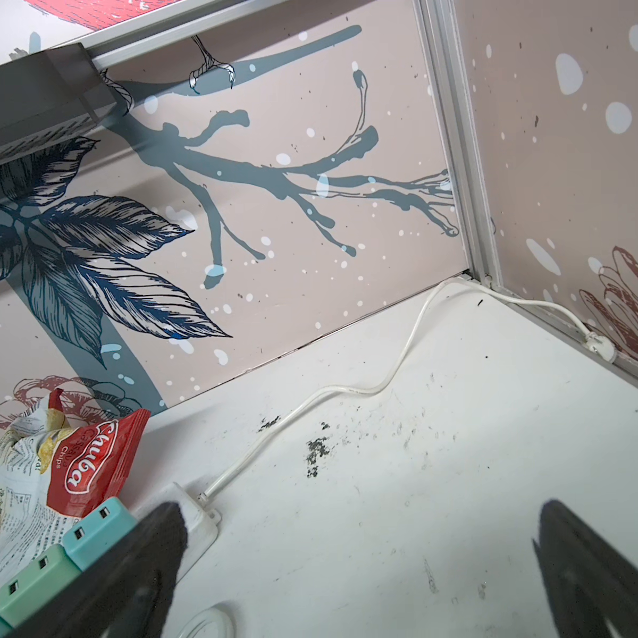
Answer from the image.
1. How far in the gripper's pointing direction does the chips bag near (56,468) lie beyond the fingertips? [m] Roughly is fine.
About 0.20 meters
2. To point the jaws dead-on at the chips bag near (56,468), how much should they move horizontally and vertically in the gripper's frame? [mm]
Left by 307 millimeters and down by 208 millimeters
